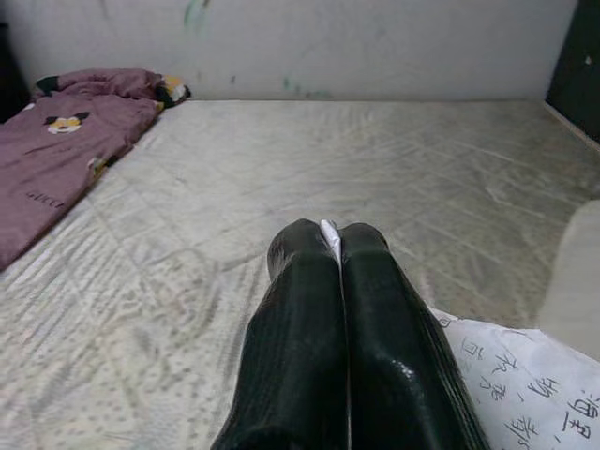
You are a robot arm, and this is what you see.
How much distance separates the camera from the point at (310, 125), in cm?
About 109.1 centimeters.
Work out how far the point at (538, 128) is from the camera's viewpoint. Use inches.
The point at (538, 128) sits about 39.7 inches away.
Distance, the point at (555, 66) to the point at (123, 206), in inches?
That's roughly 49.0 inches.
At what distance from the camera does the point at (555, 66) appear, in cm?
I'd say 111.3 centimeters.
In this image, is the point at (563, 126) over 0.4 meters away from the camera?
yes
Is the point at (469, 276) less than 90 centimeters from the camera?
yes
